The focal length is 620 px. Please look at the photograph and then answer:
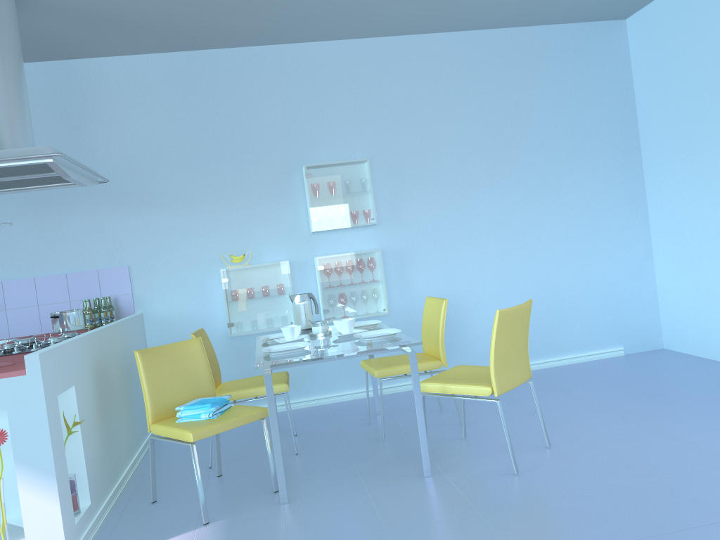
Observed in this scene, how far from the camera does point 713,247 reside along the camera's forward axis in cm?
404

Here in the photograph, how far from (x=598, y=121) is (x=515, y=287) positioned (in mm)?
1398

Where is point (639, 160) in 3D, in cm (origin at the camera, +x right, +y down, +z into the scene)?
(211, -83, 471)

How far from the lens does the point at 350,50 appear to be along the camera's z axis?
4.35 m

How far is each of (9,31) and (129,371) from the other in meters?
1.85

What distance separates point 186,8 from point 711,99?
3211 millimetres

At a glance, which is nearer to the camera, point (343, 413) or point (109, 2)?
point (109, 2)

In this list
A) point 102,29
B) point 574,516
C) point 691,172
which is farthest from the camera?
point 691,172

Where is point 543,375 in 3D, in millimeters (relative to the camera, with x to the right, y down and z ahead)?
(1285, 737, 4373)

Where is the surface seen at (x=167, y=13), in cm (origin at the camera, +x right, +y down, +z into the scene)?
(-109, -146, 354)

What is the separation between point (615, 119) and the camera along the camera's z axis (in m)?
4.67

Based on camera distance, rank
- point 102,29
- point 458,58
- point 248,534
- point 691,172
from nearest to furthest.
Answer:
point 248,534 < point 102,29 < point 691,172 < point 458,58

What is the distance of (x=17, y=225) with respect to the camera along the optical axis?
13.2 ft

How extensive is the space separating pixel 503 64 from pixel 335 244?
1796mm

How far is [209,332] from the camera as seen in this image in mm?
4217

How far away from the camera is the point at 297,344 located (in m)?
3.06

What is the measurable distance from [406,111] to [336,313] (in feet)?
4.98

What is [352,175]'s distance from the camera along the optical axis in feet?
13.8

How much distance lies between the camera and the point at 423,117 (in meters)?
4.44

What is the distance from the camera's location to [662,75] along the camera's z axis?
4.33 metres

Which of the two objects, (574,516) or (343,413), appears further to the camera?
(343,413)

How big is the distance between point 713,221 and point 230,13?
327 cm

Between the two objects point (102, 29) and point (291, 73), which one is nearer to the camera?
point (102, 29)
